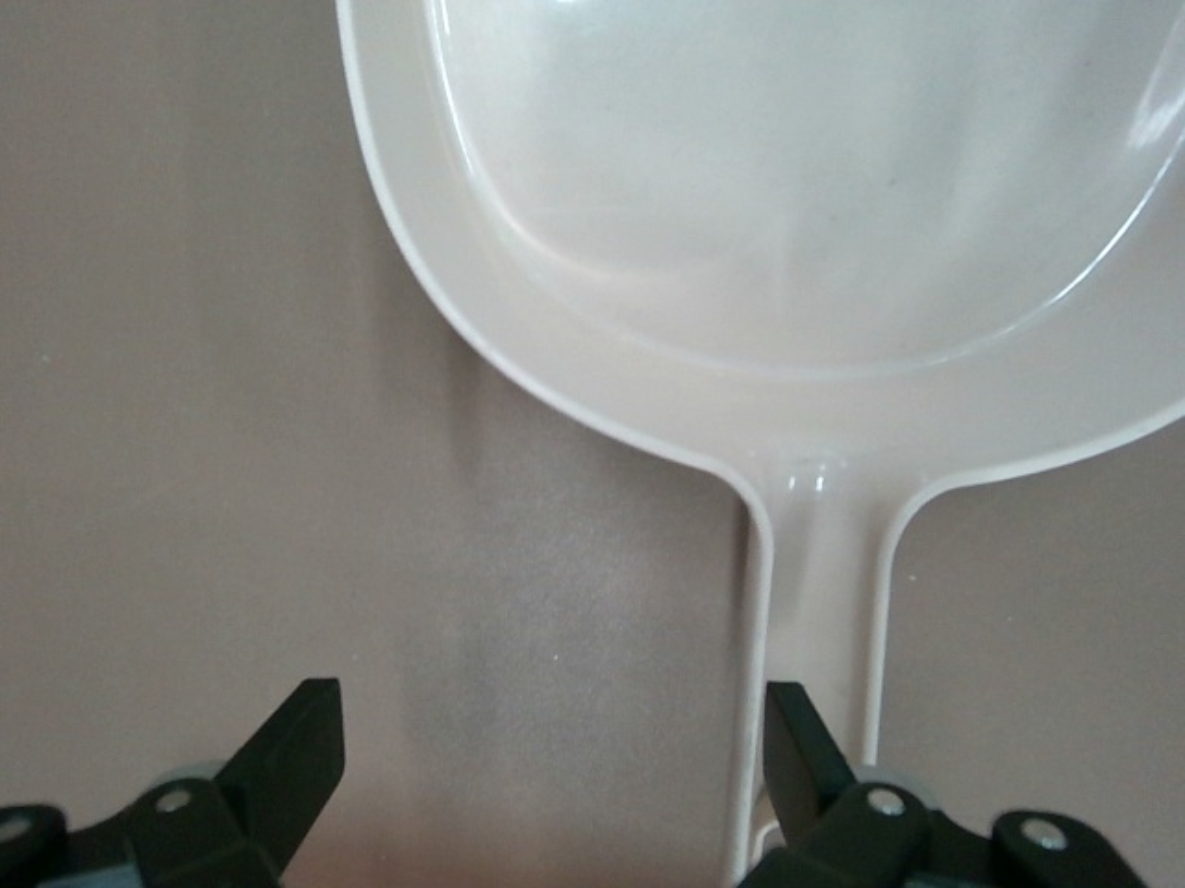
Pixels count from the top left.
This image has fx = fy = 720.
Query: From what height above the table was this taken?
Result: The lens's height over the table is 21.2 centimetres.
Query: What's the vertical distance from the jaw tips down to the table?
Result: To bring its tips level with the table, the hand must descend 7.3 centimetres.
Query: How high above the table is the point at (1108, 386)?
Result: Relative to the table, the height of the point at (1108, 386) is 4.0 centimetres.
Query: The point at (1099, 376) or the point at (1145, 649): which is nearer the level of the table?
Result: The one that's lower is the point at (1145, 649).
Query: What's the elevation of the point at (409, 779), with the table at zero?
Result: The point at (409, 779) is 0.0 centimetres above the table.
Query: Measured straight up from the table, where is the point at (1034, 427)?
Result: Relative to the table, the height of the point at (1034, 427) is 4.0 centimetres.
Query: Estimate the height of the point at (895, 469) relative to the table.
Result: Measured up from the table, the point at (895, 469) is at 2.0 centimetres.
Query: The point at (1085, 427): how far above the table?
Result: Measured up from the table, the point at (1085, 427) is at 4.9 centimetres.
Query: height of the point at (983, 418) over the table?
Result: Measured up from the table, the point at (983, 418) is at 2.6 centimetres.
